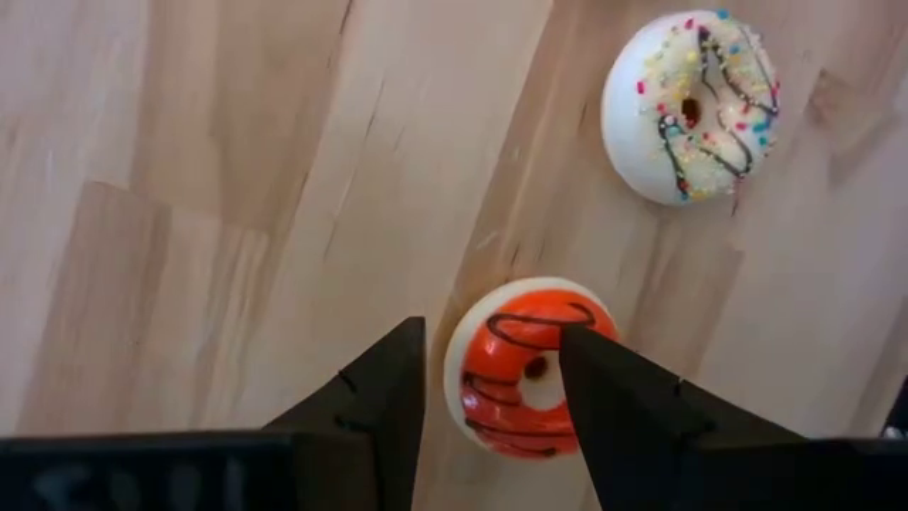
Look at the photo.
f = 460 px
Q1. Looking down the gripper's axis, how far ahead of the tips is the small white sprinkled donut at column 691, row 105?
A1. 1.4 inches

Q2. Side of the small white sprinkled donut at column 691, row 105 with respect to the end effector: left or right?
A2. right

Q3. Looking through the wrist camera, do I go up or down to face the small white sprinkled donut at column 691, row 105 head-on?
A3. up

